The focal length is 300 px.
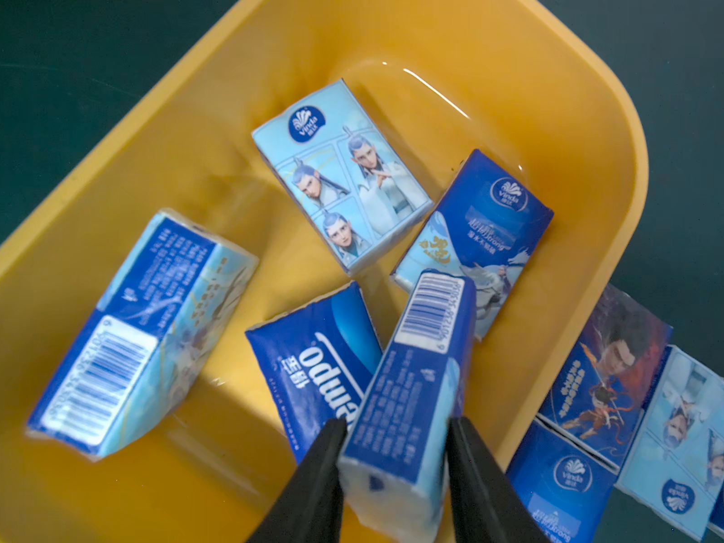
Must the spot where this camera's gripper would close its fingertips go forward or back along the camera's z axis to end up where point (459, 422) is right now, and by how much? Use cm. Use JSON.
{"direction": "back", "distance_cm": 1.8}

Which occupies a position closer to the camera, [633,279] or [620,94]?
[620,94]

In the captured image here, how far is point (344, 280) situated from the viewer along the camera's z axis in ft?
0.570

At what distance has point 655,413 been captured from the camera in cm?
15.1

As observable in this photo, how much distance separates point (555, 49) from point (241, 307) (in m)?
0.192

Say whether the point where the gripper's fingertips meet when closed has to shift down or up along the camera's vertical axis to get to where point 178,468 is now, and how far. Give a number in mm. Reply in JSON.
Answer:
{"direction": "down", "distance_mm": 30}

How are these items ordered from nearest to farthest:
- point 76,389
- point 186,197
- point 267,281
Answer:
point 76,389
point 186,197
point 267,281

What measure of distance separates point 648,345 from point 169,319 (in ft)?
0.737

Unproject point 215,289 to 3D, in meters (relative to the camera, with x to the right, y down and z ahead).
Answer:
(-0.057, 0.007, 0.124)

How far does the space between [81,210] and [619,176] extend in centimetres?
21.3

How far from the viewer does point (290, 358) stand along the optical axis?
132mm

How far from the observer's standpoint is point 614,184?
0.441 feet

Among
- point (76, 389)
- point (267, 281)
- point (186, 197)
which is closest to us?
point (76, 389)

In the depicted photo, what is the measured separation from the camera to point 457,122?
0.187 m

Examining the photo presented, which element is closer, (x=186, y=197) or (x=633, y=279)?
(x=186, y=197)

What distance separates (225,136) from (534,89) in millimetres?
151

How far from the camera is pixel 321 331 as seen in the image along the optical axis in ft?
0.443

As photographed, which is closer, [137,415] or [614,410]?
[137,415]

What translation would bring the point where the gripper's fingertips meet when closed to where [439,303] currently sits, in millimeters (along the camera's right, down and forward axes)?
(19, -39, 9)

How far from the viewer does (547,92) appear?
14.5 cm

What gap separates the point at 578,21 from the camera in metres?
0.204

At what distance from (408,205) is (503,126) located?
0.083m

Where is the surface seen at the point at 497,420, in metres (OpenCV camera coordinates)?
(0.055, 0.056, 0.120)

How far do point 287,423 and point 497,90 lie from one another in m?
0.189

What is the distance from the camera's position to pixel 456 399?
3.34 inches

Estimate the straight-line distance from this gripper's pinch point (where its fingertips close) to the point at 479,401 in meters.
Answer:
0.060

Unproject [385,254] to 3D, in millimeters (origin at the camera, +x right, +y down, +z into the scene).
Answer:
(14, -9, 170)
